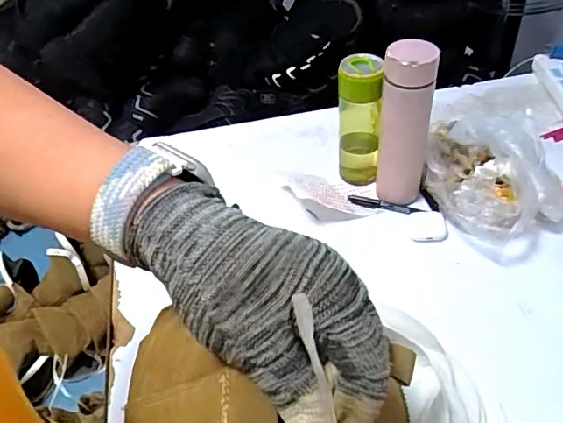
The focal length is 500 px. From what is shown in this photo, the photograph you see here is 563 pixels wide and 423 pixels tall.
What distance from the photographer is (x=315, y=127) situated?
2.953 ft

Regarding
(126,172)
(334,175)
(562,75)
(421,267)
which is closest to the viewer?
(126,172)

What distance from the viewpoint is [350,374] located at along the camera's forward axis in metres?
0.22

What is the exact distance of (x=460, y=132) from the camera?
74.7 centimetres

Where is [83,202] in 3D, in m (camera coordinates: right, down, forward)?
(-0.101, -0.004, 0.263)

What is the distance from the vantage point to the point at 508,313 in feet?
2.00

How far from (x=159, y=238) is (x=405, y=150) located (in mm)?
512

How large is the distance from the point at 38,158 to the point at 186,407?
0.483ft

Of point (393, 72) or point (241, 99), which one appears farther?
point (241, 99)

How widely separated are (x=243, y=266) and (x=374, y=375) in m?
0.07

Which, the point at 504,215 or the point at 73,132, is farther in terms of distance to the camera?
the point at 504,215

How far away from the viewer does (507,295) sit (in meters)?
0.62

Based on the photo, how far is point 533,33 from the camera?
1.33 m

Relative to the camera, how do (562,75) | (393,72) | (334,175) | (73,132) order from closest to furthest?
(73,132) < (393,72) < (334,175) < (562,75)

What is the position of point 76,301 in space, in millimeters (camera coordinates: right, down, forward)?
(-618, 273, 1544)

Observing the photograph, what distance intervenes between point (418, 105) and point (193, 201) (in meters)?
0.45

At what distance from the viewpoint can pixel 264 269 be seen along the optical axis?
219 millimetres

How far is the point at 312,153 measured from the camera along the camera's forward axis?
34.15 inches

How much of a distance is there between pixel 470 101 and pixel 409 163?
0.34m

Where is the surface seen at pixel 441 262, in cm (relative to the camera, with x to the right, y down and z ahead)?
(21.8, 6.9, 66.9)

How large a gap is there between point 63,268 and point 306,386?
57.51 inches

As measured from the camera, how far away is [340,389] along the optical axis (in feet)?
0.74
